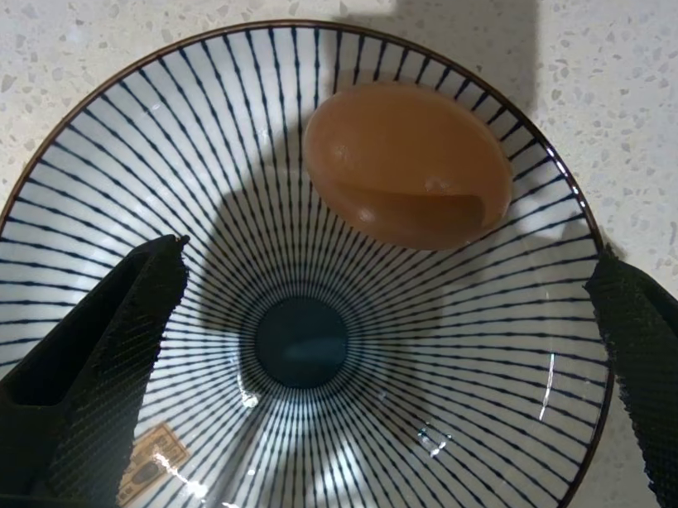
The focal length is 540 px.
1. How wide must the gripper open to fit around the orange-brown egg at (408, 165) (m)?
0.058 m
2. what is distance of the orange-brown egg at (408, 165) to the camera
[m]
0.138 m
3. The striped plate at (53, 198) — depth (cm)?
15.3 cm
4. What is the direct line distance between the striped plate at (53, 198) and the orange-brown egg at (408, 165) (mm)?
101 mm
